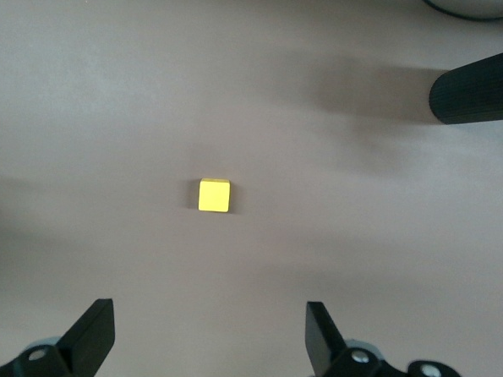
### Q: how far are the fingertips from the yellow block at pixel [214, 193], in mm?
388 millimetres

